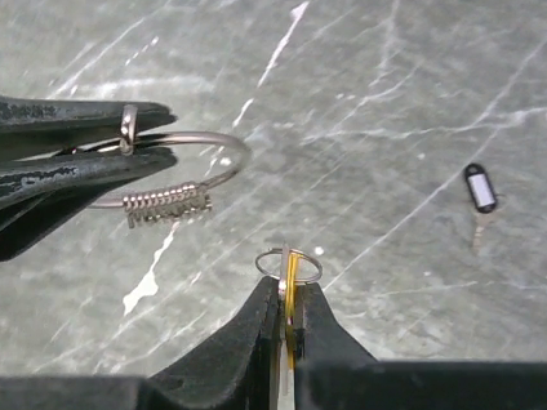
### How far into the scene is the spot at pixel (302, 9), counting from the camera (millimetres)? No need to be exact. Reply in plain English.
485 millimetres, roughly.

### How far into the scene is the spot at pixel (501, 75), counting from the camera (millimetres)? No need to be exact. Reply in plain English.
483 millimetres, roughly.

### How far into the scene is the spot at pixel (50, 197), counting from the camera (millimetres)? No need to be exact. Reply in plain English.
173 millimetres, roughly.

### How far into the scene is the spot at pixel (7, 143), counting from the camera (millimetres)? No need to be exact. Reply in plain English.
145 millimetres, roughly.

